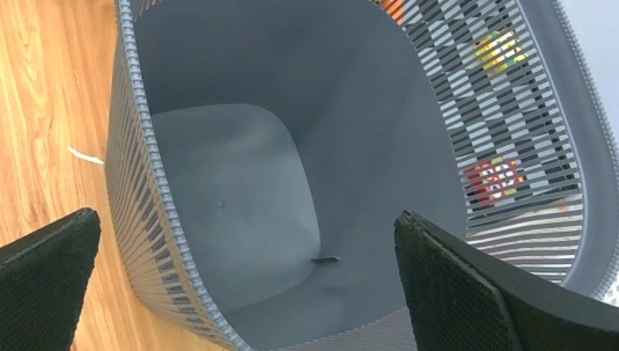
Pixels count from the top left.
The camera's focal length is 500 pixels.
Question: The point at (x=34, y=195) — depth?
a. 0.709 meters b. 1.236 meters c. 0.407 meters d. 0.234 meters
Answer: c

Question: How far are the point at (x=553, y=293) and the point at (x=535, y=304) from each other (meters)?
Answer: 0.010 meters.

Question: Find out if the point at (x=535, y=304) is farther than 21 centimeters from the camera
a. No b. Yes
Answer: a

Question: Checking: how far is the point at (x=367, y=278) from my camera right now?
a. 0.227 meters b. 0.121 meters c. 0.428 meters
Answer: c

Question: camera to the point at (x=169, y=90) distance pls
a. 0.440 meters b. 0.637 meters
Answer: a

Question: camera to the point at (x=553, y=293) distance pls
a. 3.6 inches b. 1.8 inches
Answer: a

